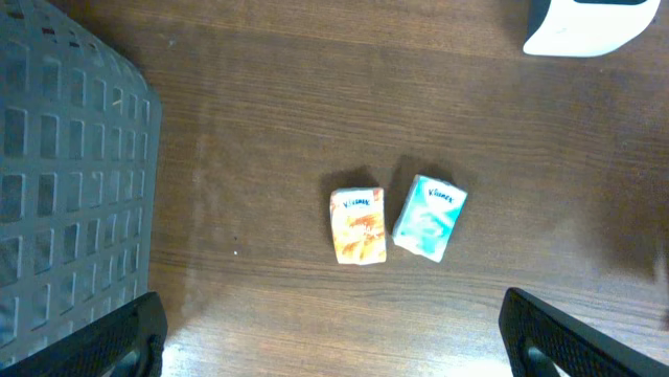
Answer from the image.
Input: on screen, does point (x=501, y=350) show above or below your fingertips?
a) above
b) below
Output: b
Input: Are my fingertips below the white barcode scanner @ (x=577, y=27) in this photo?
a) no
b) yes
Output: b
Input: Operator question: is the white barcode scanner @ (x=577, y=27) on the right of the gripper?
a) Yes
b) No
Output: a
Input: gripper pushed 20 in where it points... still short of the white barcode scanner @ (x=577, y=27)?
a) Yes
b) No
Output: b
